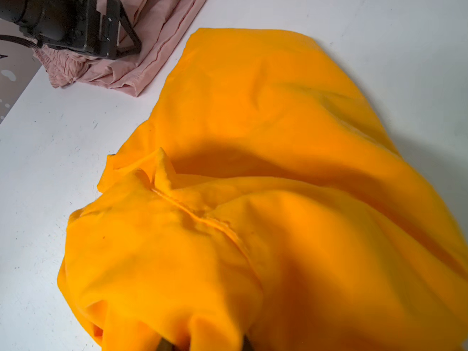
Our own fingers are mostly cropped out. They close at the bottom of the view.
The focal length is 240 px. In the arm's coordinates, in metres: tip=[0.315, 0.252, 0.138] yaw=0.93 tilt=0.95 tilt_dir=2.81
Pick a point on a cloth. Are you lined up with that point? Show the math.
Cloth: pixel (255, 159)
Where the gripper would land if lowered vertically: (200, 343)
Error right in the picture ≈ 0.017 m
Error up in the picture ≈ 0.129 m
Picture right, in the arm's axes = (cos(yaw), sin(yaw)) = (cos(0.93), sin(0.93)) = (0.598, 0.802)
Picture up, in the arm's axes = (-sin(yaw), cos(yaw)) = (-0.802, 0.598)
Move = error right × picture right + error up × picture up = 0.017 × (0.598, 0.802) + 0.129 × (-0.802, 0.598) = (-0.093, 0.091) m
Target = tip + move = (0.315, 0.252) + (-0.093, 0.091) = (0.222, 0.343) m
Length of the move = √((-0.093)² + 0.091²) = 0.130 m
Lined up (within 0.02 m)? 0.130 ≥ 0.02, so no
